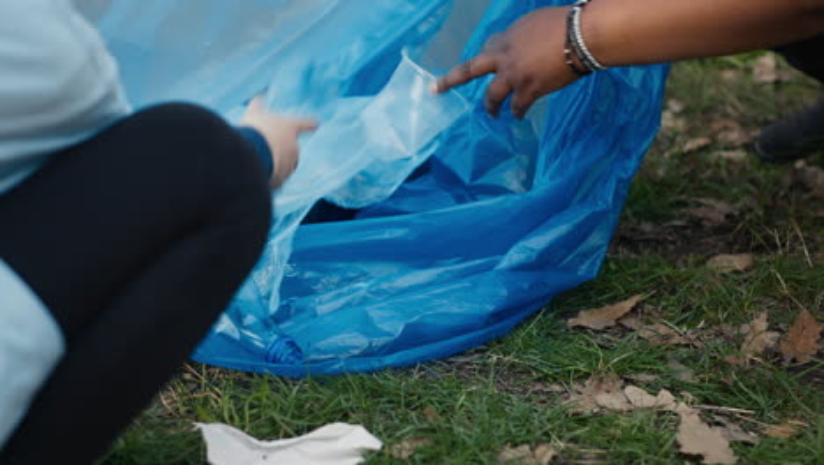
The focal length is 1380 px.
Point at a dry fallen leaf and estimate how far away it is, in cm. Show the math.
Pixel: (604, 314)
Edges: (569, 326), (645, 296)
Apparent size = √((645 − 569)² + (326 − 296)²) = 82 px
Physical size ≈ 9.5 cm
Depth = focal length × physical size ÷ apparent size = 1380 × 9.5 ÷ 82 = 159.9 cm
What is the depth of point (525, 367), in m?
1.537
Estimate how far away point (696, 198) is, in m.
1.966
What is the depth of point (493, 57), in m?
1.566
